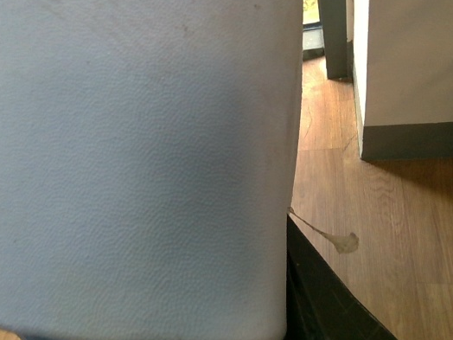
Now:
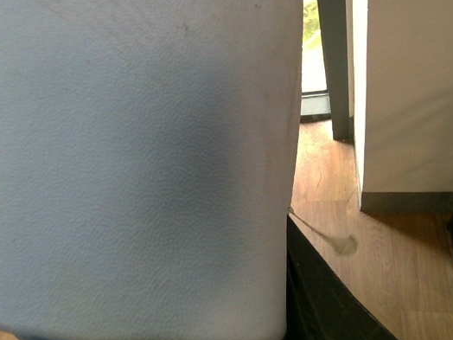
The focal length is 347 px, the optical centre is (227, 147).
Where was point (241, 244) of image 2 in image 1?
moved
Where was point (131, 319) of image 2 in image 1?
moved
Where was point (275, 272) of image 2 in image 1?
on the gripper
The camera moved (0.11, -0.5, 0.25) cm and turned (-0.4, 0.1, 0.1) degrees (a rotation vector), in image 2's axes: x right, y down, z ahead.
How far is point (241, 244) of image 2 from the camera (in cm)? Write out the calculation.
Match in image 1: it moved, so can't triangulate
Estimated depth: about 6.4 cm
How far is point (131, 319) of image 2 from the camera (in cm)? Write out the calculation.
Match in image 1: it moved, so can't triangulate
Estimated depth: about 5.9 cm
